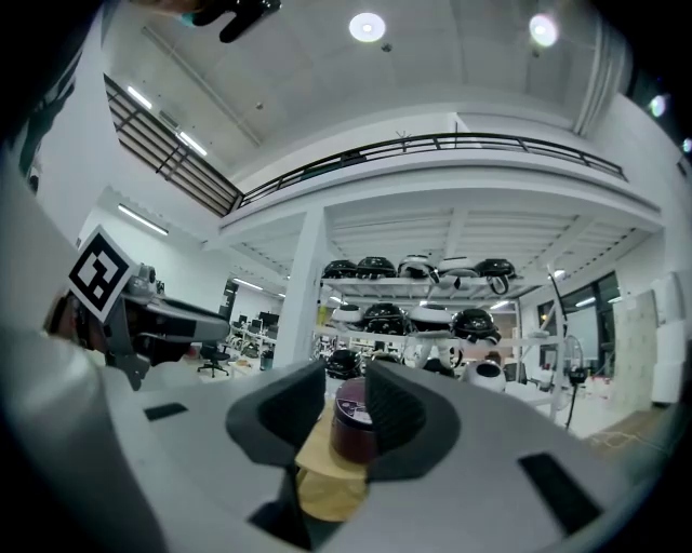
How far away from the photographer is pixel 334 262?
1.451m

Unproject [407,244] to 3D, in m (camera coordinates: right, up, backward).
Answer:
(0.980, 0.546, -2.516)

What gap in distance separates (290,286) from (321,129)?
3.521 metres

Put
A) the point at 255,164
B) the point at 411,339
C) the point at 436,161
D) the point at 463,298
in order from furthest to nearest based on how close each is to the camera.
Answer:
the point at 255,164 > the point at 463,298 > the point at 436,161 > the point at 411,339

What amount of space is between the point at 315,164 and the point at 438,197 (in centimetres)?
208.4

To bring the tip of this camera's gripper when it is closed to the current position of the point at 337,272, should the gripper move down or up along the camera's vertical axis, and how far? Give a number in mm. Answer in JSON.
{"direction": "up", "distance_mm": 101}

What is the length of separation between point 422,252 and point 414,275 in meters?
1.764

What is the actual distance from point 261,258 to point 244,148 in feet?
10.931

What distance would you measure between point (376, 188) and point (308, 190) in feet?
2.672

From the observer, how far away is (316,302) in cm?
142.7

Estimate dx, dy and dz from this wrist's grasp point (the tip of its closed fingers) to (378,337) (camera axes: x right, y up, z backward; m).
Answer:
(0.236, -0.363, -0.991)

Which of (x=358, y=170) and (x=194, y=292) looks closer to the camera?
(x=358, y=170)

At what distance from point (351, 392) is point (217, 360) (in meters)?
3.661

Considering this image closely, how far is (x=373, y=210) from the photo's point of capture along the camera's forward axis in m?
1.588

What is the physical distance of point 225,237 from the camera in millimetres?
2478

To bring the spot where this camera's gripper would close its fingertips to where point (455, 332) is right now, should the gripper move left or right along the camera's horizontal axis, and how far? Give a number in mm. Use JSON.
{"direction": "right", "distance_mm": 765}

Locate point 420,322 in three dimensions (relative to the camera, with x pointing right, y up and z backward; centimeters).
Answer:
(49.3, -29.5, -102.0)

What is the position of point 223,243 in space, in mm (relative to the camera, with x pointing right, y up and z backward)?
(-2406, 684, -2722)

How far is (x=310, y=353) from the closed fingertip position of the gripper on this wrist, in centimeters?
138.0

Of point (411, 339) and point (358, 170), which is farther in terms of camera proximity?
point (358, 170)

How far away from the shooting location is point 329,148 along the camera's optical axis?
3.040 meters

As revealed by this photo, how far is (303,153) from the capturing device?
3210 millimetres

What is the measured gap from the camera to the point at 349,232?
8.084ft

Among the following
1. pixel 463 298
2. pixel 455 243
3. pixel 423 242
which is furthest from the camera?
pixel 423 242

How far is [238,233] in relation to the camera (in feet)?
7.665

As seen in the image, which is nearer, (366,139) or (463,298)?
(463,298)

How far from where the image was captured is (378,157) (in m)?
1.985
